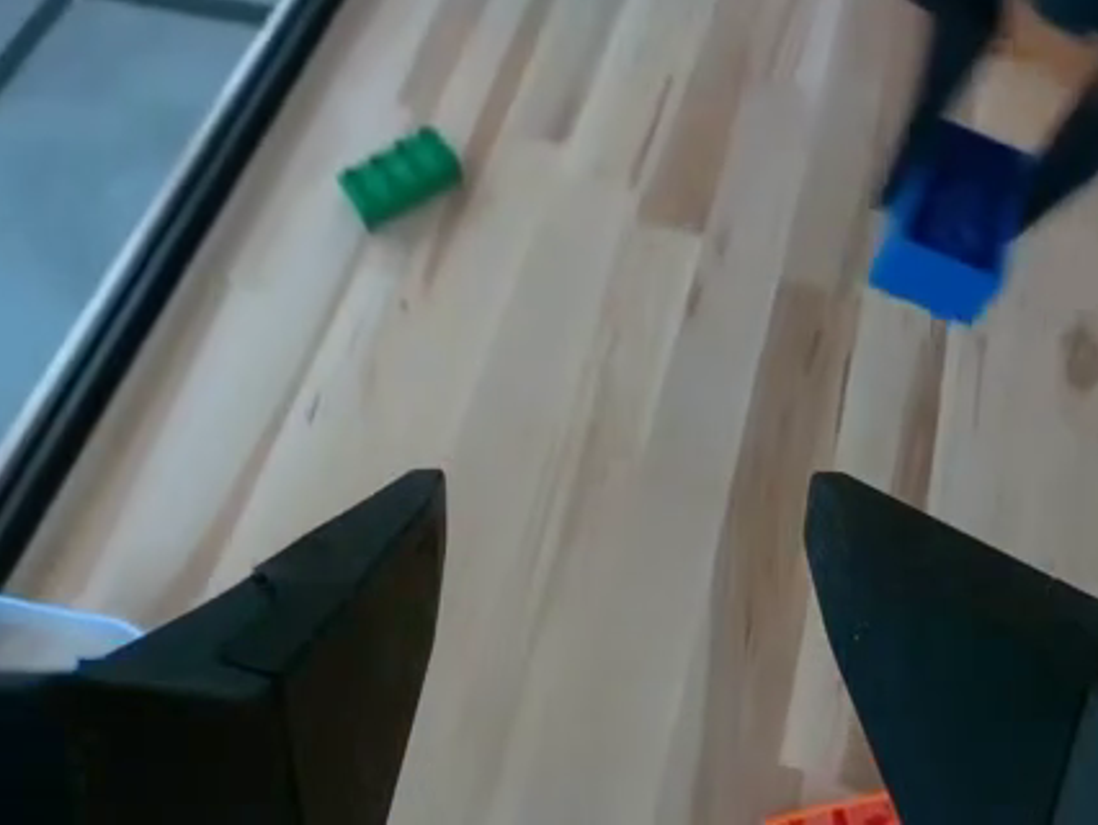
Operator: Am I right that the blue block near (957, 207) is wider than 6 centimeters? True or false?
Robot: false
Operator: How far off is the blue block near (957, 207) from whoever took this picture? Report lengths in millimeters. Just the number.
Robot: 244
